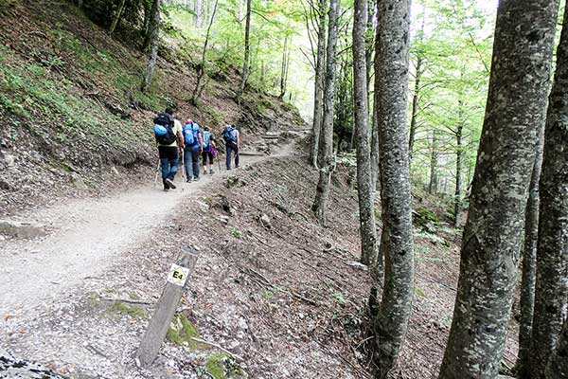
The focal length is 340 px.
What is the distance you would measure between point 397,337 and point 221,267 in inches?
119

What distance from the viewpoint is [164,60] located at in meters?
19.5

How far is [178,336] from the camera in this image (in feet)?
12.5

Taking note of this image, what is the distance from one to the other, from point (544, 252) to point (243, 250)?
496 centimetres

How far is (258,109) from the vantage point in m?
25.4

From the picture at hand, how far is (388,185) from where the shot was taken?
15.6 ft

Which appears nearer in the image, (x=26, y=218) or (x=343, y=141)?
(x=26, y=218)

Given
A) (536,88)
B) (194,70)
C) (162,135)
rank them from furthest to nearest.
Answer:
1. (194,70)
2. (162,135)
3. (536,88)

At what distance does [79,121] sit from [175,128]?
2.45 m

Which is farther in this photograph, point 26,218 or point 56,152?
point 56,152

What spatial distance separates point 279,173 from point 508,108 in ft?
41.1

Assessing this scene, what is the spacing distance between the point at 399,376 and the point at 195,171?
8478mm

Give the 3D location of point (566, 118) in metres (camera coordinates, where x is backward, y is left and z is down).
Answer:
(-3.74, -3.11, -0.78)

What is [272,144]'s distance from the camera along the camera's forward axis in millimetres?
20719

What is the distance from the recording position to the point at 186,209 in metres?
7.83

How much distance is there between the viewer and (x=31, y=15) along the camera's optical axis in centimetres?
1145

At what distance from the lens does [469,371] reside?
2883 millimetres

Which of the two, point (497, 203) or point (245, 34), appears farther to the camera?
point (245, 34)

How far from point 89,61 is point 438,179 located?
4067 centimetres

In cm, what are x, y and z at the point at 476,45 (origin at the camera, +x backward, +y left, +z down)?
(-1302, -738, -553)

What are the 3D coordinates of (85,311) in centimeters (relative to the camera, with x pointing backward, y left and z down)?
(-378, 220, 135)

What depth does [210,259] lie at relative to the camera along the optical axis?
19.8 feet

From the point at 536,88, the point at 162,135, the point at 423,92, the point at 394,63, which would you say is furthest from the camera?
the point at 423,92
